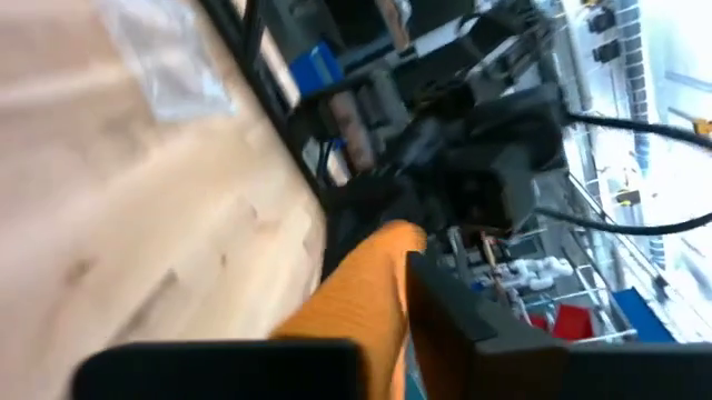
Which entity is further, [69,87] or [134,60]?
[134,60]

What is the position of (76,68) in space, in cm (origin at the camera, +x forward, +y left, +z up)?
(30.3, 24.0, 11.3)

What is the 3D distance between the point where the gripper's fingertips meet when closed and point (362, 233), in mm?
92

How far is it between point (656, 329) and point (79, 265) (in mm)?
3149

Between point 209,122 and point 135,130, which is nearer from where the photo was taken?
point 135,130

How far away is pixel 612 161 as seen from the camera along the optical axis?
13.874ft

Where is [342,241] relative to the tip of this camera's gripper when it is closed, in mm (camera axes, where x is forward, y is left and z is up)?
(90, 19, -4)

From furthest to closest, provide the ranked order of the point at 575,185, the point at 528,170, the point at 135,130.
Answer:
the point at 575,185
the point at 135,130
the point at 528,170

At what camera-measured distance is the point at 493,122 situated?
0.807ft

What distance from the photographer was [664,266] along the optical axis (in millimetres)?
3861

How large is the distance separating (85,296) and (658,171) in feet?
16.332

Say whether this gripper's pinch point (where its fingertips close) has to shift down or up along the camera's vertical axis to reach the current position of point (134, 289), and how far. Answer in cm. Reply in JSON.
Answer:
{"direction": "down", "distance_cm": 5.2}

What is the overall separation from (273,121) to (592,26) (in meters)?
4.521

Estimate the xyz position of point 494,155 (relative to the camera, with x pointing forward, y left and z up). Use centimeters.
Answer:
(21.6, -8.2, 2.8)

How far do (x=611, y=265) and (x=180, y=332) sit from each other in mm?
5032

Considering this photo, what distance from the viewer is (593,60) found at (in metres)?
3.930

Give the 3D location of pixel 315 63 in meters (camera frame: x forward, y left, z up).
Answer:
(2.085, 0.247, 0.799)

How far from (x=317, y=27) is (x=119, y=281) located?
297.1 cm

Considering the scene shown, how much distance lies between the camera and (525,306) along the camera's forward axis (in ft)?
10.043

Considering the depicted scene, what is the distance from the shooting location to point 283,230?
514 millimetres

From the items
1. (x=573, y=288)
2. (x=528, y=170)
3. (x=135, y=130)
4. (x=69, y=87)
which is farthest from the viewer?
(x=573, y=288)

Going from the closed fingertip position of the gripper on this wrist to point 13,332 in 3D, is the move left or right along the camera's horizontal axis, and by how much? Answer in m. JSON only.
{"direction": "left", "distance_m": 0.215}

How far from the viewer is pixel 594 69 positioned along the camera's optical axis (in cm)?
395.6

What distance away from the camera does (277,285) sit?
1.516 feet

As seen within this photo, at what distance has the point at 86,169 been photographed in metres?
0.283

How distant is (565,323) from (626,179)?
93.94 inches
